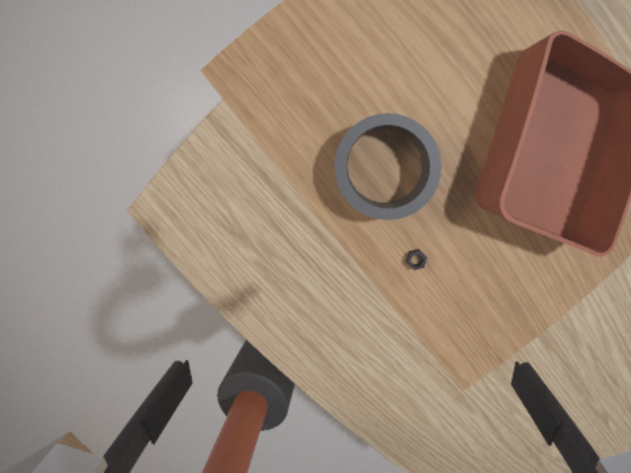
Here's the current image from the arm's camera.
Prompt: Need the closer of point <124, 213> and the bin at <568, 143> to the camera.
Response: It looks like the bin at <568, 143> is nearer.

Prompt: Estimate the distance that separates the bin at <568, 143> and the nut at <421, 263>.
Response: About 21 cm.

Prompt: Quick check: how far is point <509, 40> from point <538, 78>?
Response: It's about 10 cm.

